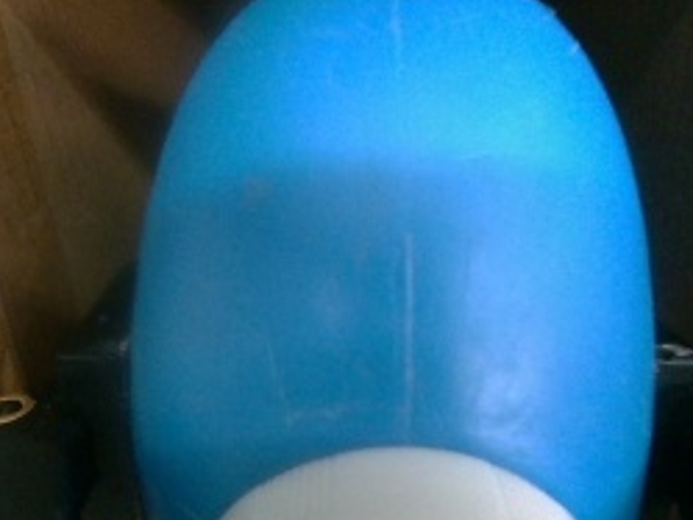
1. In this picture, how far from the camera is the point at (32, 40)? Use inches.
3.0 inches
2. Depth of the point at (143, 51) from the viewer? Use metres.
0.119 metres
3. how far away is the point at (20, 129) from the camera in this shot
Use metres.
0.072 metres
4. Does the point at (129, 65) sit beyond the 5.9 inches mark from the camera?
no
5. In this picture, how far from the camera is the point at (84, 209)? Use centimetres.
7.6 centimetres
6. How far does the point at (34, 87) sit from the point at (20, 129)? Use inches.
0.3 inches
